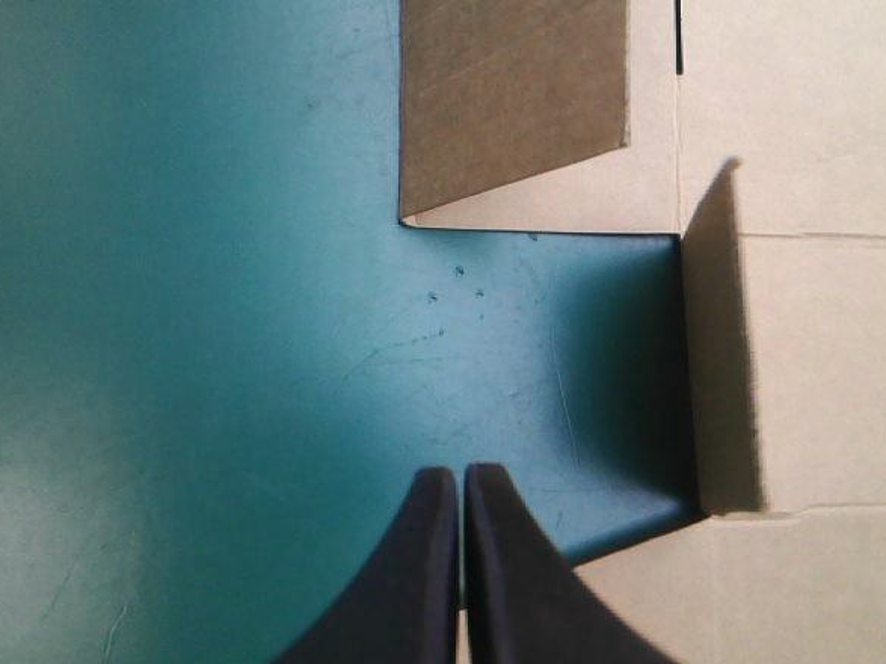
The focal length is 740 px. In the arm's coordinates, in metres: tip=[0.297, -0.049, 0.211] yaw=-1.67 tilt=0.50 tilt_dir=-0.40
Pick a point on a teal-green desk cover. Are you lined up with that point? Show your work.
Teal-green desk cover: at (206, 301)
Going straight down, the gripper lands at: (394, 464)
Offset right in the image: about -0.062 m
Offset up in the image: about 0.056 m
Image right, in the arm's axes = (cos(yaw), sin(yaw)) = (cos(-1.67), sin(-1.67)) = (-0.099, -0.995)
Image up, in the arm's axes = (-sin(yaw), cos(yaw)) = (0.995, -0.099)
Move = offset right * image right + offset up * image up = -0.062 * (-0.099, -0.995) + 0.056 * (0.995, -0.099) = (0.062, 0.056) m
Goal = tip + move = (0.297, -0.049) + (0.062, 0.056) = (0.359, 0.007) m
Length of the move = sqrt(0.062^2 + 0.056^2) = 0.084 m
Lined up (within 0.02 m)? 0.084 >= 0.02, so no
